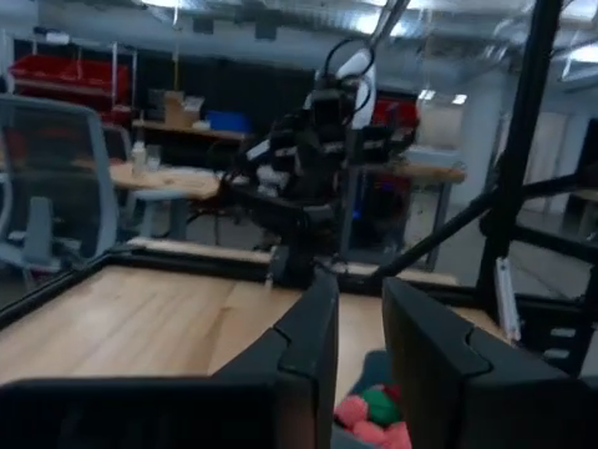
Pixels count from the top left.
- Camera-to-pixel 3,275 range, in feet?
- roughly 8.9 ft
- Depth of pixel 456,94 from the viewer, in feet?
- roughly 15.4 ft
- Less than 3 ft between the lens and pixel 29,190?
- no
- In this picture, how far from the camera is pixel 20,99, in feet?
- roughly 5.0 ft
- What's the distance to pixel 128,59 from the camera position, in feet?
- roughly 14.1 ft
